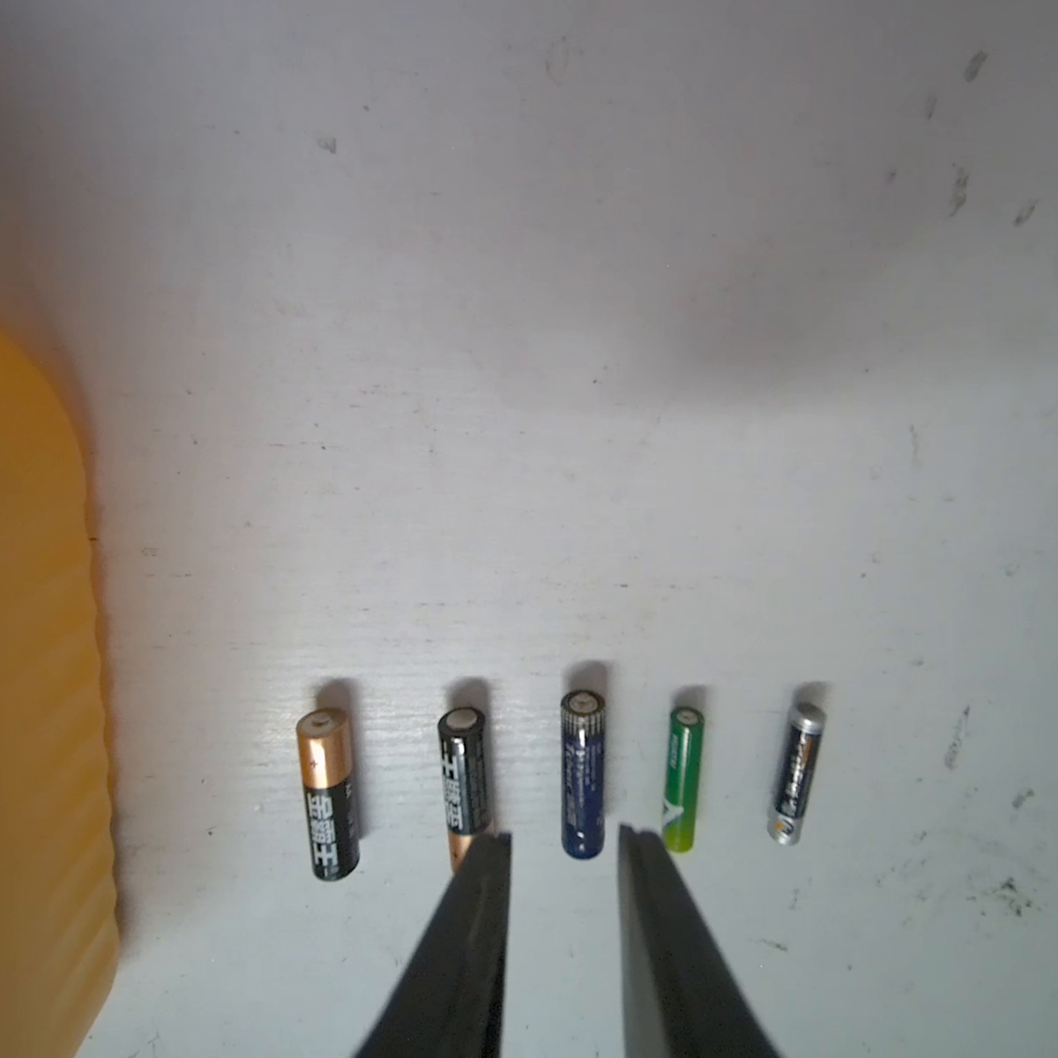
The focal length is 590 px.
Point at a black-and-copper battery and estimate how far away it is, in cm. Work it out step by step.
Location: (324, 729)
Edge pixels: (322, 709), (334, 880)
Size in pixels = √((334 - 322)² + (880 - 709)²) = 171 px
True size ≈ 5.0 cm
Depth = focal length · true size / size in pixels = 590 · 5.0 / 171 = 17.3 cm
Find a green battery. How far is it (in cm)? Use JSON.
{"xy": [683, 718], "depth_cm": 17.5}
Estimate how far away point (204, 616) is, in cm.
16.8
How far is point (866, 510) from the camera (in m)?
0.165
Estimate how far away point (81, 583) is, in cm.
15.3
